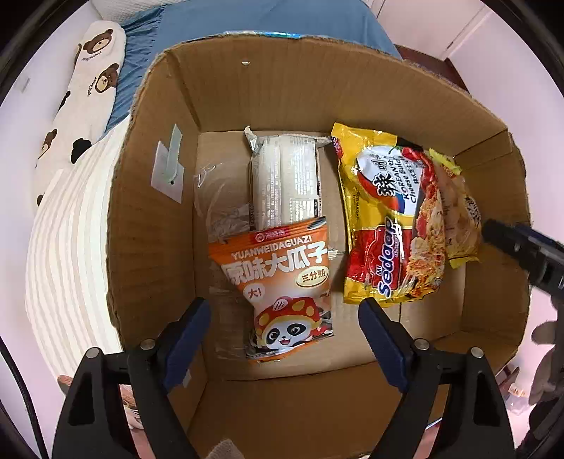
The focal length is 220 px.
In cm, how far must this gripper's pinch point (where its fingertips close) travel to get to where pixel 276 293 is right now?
1.2

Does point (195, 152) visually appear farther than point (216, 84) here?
Yes

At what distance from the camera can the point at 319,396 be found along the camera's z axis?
14.1 cm

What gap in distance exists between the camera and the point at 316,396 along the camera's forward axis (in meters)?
0.141

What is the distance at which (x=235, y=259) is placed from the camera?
13.5cm

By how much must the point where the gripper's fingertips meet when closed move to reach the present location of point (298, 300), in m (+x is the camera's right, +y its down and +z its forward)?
(0.011, 0.008, 0.014)

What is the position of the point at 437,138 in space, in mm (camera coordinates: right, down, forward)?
(167, -107, 172)

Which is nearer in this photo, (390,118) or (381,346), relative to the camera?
(381,346)

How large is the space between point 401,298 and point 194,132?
22.3cm

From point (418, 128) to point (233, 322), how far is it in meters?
0.252

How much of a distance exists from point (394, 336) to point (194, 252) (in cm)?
15.7

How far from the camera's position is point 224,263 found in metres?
0.133

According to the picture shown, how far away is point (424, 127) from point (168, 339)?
0.829 ft

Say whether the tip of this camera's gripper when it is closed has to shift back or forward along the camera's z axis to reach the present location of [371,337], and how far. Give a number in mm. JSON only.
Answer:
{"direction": "back", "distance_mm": 41}

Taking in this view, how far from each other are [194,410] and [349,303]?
0.499 ft

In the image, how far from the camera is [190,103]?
132 millimetres

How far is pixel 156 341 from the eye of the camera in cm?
6.6

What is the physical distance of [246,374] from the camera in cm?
17.1

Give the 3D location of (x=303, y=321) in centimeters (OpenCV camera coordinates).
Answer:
(1.5, 6.0, 14.6)

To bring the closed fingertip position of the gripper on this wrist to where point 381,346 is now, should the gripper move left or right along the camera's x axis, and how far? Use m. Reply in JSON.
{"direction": "right", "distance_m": 0.043}

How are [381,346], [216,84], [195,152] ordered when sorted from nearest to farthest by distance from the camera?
[381,346] < [216,84] < [195,152]

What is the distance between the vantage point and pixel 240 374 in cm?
17.0

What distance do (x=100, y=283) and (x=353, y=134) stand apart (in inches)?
11.33

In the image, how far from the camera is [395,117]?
0.500 feet

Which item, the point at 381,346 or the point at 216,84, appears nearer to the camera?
the point at 381,346

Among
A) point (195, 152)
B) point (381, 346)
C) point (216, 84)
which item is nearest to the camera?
point (381, 346)

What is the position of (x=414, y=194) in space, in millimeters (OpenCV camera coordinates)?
(108, -36, 152)
